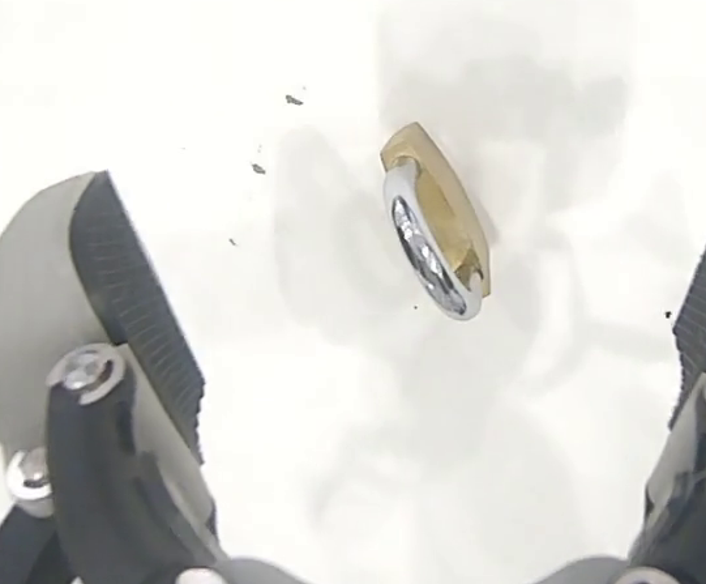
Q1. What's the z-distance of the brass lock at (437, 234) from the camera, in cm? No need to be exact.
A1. Approximately 16 centimeters.

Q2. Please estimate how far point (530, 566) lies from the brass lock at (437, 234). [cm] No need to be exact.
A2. Approximately 14 centimeters.

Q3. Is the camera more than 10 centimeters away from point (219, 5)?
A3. Yes.

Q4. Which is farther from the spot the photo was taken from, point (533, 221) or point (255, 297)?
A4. Point (255, 297).

